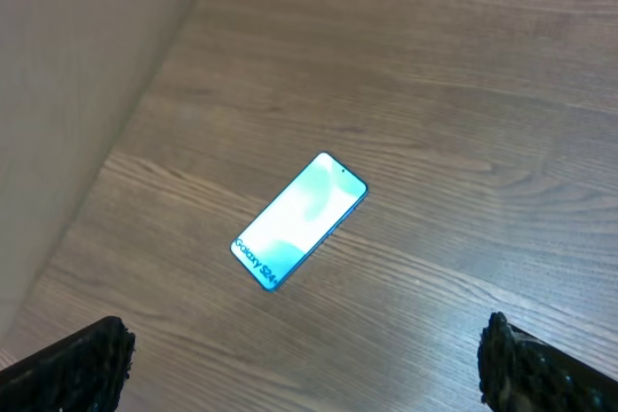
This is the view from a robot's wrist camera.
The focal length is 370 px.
### Tool tip moves 100 millimeters along its heading. Still short of the phone at (279, 239) afterwards? True or false?
True.

### From the wrist camera view, is the phone at (279, 239) on the gripper's left side? True or false?
True.

